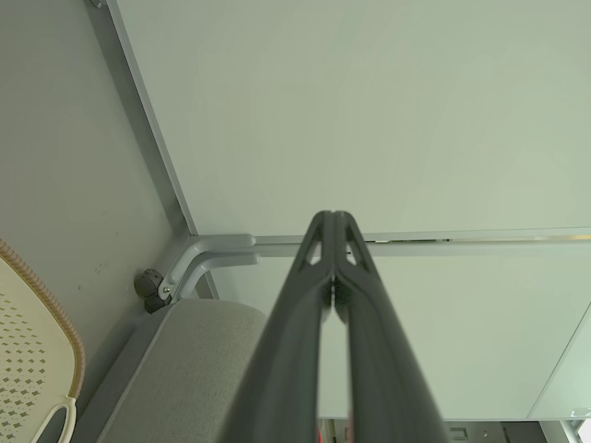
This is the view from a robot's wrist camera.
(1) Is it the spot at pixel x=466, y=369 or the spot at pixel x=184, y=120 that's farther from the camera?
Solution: the spot at pixel x=466, y=369
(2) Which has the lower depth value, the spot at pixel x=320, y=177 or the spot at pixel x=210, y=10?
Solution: the spot at pixel x=210, y=10
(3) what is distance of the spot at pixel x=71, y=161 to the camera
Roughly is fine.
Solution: 64 centimeters
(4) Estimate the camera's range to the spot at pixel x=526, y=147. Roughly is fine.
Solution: 69 centimeters
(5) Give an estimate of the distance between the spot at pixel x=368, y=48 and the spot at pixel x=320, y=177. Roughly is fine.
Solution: 30 centimeters
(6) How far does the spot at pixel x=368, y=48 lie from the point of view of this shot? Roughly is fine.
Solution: 62 centimeters
